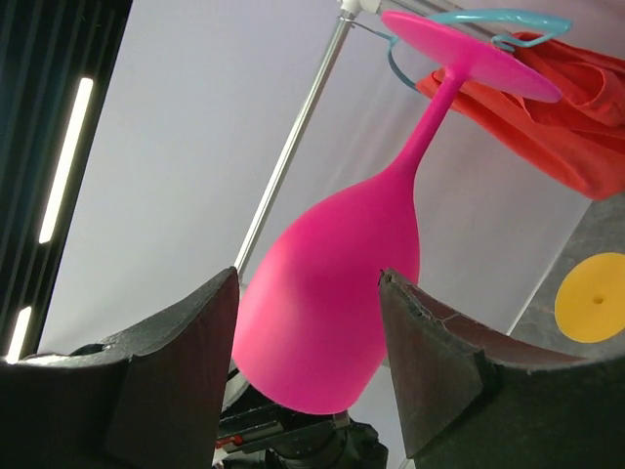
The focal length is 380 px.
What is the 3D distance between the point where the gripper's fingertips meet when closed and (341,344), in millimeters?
41

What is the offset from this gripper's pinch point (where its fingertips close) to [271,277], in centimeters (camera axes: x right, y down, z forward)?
(-1.7, 0.2, 2.7)

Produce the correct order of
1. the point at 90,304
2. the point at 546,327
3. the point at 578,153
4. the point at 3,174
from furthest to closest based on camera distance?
1. the point at 3,174
2. the point at 90,304
3. the point at 546,327
4. the point at 578,153

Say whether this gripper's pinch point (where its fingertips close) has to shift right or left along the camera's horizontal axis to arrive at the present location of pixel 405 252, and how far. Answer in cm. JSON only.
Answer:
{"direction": "right", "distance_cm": 4.4}

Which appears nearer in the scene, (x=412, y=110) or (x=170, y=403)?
(x=170, y=403)

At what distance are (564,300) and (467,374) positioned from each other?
12.61 inches

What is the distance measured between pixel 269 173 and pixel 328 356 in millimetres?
626

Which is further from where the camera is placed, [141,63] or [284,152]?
[141,63]

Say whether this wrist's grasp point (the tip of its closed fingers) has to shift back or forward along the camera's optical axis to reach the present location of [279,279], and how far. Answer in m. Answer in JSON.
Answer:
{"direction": "forward", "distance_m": 0.023}

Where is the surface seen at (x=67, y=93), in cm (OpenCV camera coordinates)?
(-152.5, -88.8, 235.3)

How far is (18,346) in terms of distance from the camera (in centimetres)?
281.3

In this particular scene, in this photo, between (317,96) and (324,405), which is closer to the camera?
(324,405)

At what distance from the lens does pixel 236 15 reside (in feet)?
2.252

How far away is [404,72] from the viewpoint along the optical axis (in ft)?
2.339

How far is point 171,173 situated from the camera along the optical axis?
30.27 inches

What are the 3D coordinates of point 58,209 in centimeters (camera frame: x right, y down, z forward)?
(-179.3, -18.4, 266.4)

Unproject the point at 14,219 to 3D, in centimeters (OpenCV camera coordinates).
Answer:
(-185.3, -10.2, 234.4)

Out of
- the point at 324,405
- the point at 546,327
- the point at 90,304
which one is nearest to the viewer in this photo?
the point at 324,405

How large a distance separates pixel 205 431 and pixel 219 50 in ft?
2.412

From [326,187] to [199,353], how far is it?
0.691 metres

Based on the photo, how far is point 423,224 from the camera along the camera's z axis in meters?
0.789

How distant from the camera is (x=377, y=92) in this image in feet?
2.375

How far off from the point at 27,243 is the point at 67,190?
1.454 feet

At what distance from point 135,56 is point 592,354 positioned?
92.6 centimetres

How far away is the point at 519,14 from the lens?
32.5 centimetres

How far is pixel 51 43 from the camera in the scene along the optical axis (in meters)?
2.075

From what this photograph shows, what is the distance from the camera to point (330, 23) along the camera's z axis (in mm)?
687
